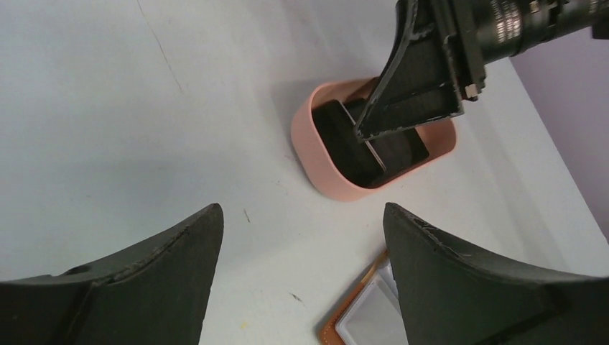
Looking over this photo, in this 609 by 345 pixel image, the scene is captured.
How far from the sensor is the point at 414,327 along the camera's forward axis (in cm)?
10.8

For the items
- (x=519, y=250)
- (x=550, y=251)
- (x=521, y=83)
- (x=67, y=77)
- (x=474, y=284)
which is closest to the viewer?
(x=474, y=284)

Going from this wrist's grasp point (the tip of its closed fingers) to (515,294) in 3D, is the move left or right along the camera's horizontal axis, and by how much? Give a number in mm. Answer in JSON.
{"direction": "right", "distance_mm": 40}

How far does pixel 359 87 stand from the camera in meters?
0.298

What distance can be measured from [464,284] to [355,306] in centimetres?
18.2

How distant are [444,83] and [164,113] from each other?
8.11 inches

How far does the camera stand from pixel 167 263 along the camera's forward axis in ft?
0.295

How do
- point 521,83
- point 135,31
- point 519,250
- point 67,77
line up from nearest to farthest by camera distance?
point 67,77 < point 135,31 < point 519,250 < point 521,83

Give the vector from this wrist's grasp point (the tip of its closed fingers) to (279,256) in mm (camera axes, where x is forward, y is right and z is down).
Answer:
(85, -18, 45)

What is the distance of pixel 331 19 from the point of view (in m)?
0.370

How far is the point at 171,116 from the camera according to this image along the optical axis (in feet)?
0.757

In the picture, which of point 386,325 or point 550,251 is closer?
point 386,325

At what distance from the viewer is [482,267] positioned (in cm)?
7.3

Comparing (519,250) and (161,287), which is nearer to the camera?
(161,287)

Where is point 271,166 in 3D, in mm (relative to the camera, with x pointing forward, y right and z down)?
(258, -29, -6)

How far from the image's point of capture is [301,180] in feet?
0.878

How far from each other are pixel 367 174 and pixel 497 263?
211mm

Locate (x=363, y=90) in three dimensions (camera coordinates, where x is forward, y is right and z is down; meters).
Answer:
(0.307, 0.057, -0.083)

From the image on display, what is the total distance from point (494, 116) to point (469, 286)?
508 millimetres

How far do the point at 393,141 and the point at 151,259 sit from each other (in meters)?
0.284

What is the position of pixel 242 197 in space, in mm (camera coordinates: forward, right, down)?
(236, -49, 18)

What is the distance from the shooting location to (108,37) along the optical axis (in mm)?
229

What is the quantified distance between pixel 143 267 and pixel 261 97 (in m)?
0.221

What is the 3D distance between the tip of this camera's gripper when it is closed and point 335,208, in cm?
12.9

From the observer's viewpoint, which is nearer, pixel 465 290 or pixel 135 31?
pixel 465 290

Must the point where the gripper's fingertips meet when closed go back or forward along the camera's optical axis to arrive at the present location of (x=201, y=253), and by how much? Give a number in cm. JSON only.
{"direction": "back", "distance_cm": 3.1}

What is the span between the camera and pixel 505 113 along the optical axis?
0.514 metres
